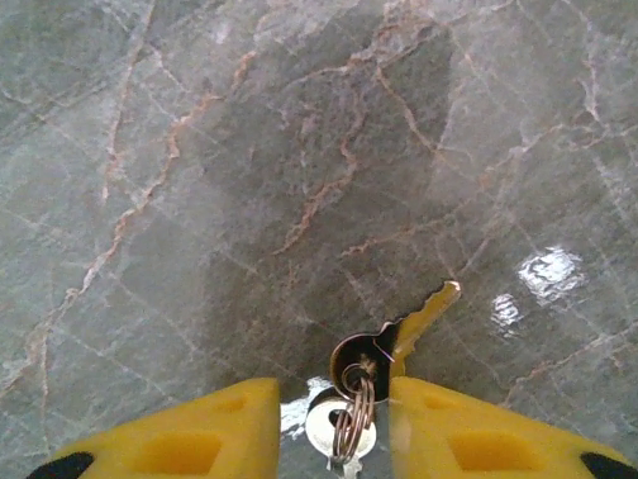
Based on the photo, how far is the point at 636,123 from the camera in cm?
8.1

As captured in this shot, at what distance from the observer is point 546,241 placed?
0.288 ft

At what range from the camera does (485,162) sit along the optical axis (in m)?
0.084

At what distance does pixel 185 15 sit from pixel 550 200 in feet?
0.230

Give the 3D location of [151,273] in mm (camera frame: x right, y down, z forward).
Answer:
(-32, 6, 95)

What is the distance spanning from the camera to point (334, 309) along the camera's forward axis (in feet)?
0.311

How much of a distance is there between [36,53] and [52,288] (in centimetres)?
4.4

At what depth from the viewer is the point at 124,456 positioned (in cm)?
6.7

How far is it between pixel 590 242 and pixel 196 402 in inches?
2.88

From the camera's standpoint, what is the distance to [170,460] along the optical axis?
0.249 feet

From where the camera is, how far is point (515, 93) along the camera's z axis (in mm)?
81

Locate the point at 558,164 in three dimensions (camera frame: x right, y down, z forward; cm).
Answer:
(4.2, -1.3, 8.4)

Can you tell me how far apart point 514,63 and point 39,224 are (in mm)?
90

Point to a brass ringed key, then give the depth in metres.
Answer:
(424,313), 0.093 metres

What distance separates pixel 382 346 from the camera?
0.095 metres
